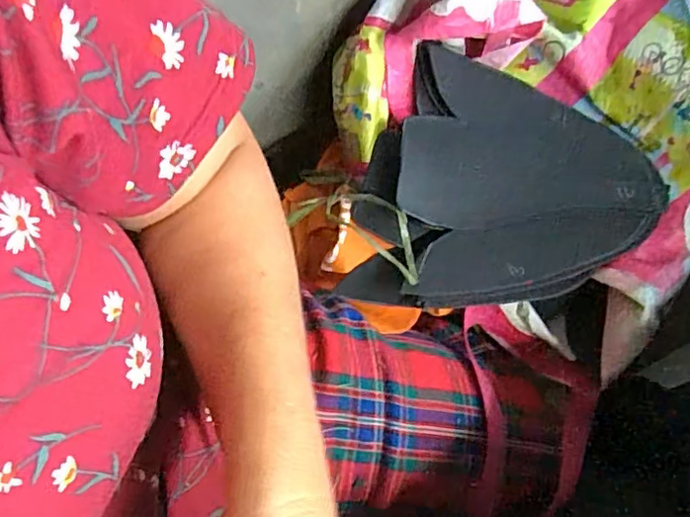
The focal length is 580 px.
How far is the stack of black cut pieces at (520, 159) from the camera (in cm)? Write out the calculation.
Opposite edges: (382, 132), (635, 247)
Actual size: about 23.8 cm
Size in pixels = sqrt((635 - 382)^2 + (247 - 132)^2) = 278 px
Distance from the camera = focal length * actual size / size in pixels = 580 * 23.8 / 278 = 49.7 cm
